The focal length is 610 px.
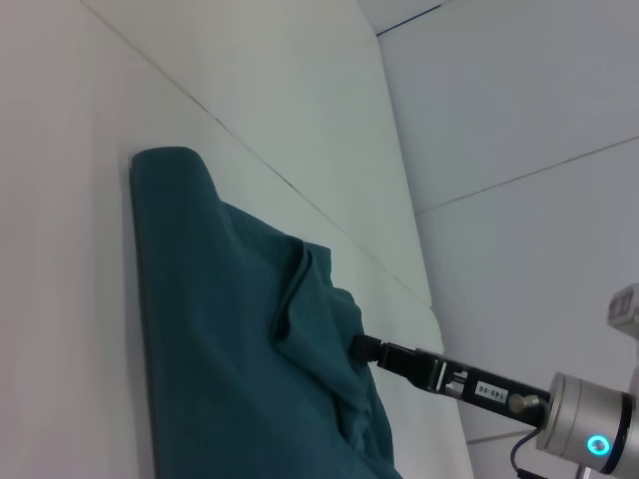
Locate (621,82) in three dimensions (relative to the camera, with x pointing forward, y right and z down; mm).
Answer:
(959, 481, -253)

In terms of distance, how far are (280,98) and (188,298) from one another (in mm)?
341

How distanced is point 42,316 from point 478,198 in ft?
2.77

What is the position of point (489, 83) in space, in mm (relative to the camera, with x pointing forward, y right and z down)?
(1062, 306, -279)

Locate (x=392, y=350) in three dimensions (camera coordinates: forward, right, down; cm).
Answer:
(49.8, 6.5, 8.8)

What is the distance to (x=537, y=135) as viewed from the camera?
3.264 feet

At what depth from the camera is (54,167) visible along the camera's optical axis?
0.30 meters

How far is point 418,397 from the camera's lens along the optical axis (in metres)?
0.73

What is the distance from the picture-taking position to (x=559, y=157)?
3.174 ft

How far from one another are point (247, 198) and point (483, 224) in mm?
609

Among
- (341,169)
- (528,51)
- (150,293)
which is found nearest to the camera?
(150,293)

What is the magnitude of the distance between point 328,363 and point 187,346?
130 millimetres

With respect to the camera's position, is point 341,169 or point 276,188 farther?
point 341,169

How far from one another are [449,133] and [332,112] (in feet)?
1.20

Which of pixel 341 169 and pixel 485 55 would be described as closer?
pixel 341 169

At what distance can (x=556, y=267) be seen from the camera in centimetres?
91.9

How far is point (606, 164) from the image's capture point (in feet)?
3.06

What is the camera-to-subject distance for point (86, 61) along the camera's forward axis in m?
0.35

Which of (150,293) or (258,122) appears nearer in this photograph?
(150,293)

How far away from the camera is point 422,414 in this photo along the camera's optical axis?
2.370ft

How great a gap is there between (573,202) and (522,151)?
0.12m

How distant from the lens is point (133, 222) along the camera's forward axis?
0.34 metres

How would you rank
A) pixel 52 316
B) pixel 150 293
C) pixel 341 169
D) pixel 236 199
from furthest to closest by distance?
pixel 341 169, pixel 236 199, pixel 150 293, pixel 52 316
